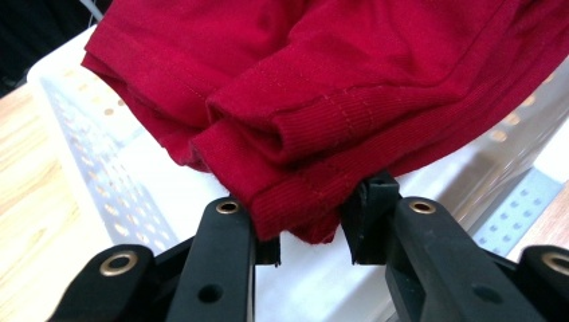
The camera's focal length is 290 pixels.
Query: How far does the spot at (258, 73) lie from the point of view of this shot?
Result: Estimated at 8.4 cm.
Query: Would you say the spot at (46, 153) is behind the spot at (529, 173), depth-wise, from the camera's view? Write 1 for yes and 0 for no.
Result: 1
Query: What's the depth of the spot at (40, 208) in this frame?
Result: Roughly 24.9 cm from the viewpoint.
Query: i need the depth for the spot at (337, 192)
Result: It's 7.6 cm away.
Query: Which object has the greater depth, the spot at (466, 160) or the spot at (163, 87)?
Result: The more distant is the spot at (466, 160).
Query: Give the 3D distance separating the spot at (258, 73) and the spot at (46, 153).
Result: Straight line: 30.3 cm.
